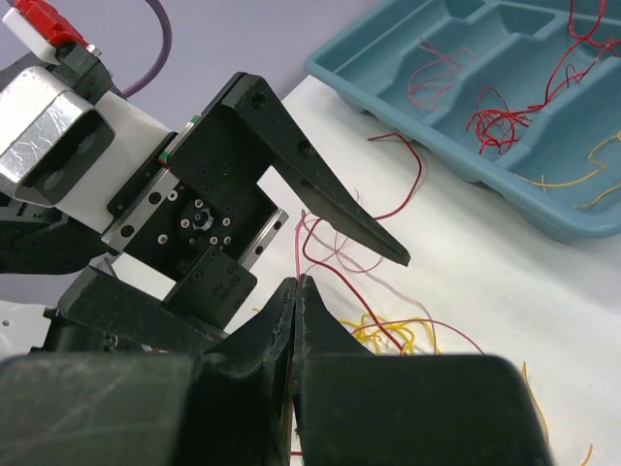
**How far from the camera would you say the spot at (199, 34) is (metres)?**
0.647 metres

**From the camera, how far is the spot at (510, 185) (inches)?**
13.2 inches

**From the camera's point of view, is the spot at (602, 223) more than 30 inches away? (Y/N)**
N

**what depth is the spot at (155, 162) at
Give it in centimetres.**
18.4 centimetres

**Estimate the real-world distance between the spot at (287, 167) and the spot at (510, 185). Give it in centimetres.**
23.4 centimetres

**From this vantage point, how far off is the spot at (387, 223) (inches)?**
18.9 inches

